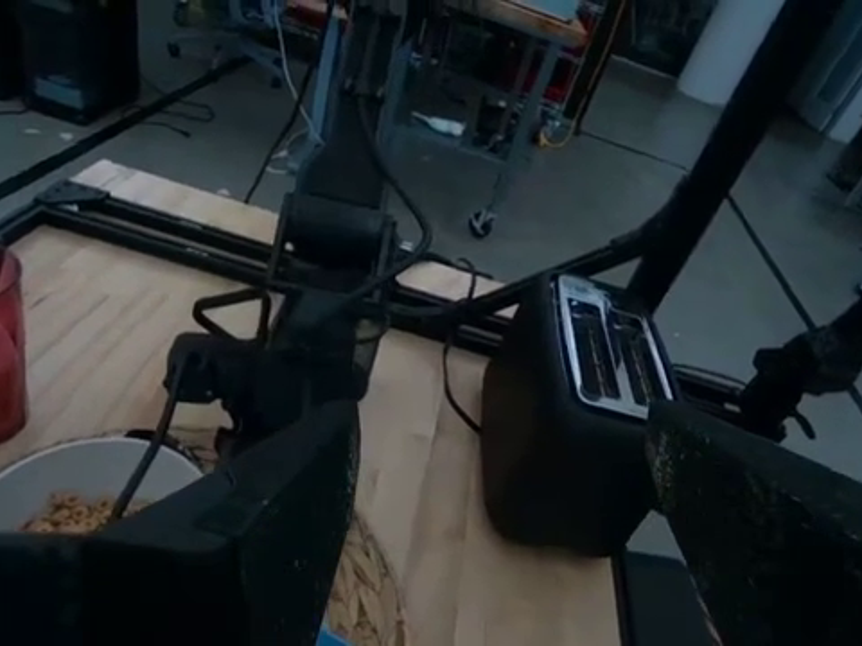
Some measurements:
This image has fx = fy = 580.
Aiming the tool tip at the small white bowl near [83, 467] without moving forward requires 29 cm to the left and 18 cm down.
The axial distance from the jaws to the small white bowl is 26 cm.
